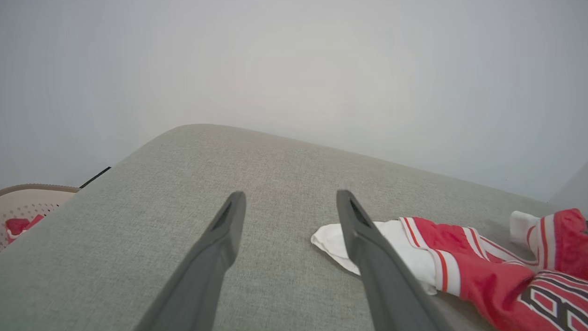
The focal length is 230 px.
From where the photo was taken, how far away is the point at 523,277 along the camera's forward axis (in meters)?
0.181

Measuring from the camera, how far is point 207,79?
53.5cm

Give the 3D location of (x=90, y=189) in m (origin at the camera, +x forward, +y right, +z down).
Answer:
(0.258, -0.236, 0.028)

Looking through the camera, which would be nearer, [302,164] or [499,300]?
[499,300]

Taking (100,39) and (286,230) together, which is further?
(100,39)

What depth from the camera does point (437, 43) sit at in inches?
17.25

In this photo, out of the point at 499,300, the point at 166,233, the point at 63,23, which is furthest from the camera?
the point at 63,23

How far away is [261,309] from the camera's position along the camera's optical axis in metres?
0.180

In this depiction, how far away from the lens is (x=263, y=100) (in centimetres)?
54.7

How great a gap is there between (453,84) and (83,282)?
0.654 m

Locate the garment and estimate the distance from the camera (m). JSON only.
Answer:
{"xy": [487, 273], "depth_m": 0.179}

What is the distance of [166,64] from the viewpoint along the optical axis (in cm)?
52.4

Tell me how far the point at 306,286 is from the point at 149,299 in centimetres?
12.5

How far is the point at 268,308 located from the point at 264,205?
0.108 m

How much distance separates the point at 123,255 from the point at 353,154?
33.5 cm

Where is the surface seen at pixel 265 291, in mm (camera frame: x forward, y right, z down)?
(191, -23, 104)

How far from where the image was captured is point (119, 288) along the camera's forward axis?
178 millimetres

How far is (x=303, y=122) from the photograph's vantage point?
567 millimetres
